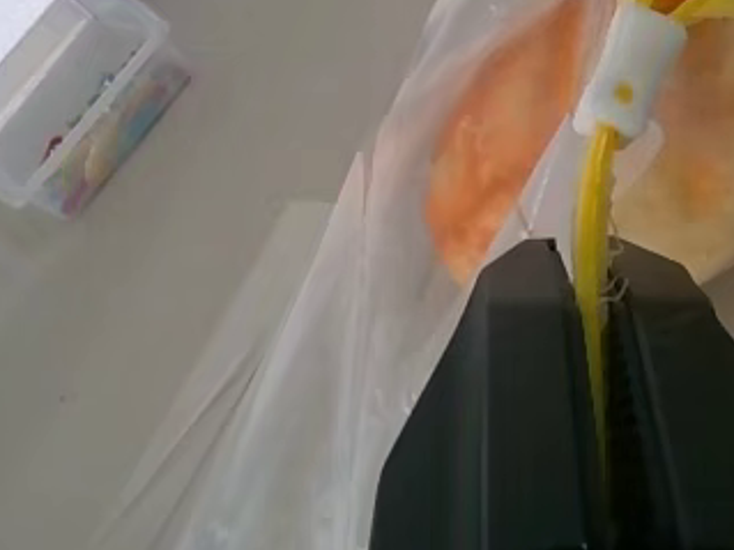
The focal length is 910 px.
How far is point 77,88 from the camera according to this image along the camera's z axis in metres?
0.483

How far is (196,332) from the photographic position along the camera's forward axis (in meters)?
0.275

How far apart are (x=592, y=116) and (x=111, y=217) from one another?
32.7 cm

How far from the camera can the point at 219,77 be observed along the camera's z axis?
396 millimetres

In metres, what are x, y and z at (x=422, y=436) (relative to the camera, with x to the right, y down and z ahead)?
(0.004, 0.012, 0.069)

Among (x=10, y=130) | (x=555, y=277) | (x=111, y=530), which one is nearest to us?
(x=555, y=277)

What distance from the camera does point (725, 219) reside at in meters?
0.150

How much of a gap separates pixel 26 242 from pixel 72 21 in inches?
4.95

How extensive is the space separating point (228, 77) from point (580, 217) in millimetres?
323

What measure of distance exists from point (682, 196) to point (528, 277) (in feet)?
0.266

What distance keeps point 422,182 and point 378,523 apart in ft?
0.473

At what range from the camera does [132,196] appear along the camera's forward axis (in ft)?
1.266

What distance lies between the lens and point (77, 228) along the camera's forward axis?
408 millimetres

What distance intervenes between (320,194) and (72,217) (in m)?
0.192

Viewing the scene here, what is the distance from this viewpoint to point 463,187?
0.574 ft

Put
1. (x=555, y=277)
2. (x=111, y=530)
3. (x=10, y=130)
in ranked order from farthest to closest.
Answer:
(x=10, y=130), (x=111, y=530), (x=555, y=277)

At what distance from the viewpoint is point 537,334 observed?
0.073m

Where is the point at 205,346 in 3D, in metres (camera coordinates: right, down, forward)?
(-0.044, 0.019, 0.267)

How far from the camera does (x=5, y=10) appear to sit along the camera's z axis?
31.63 inches

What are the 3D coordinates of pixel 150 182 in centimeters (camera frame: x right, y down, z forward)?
(-8.7, -3.8, 38.0)

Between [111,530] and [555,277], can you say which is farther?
[111,530]
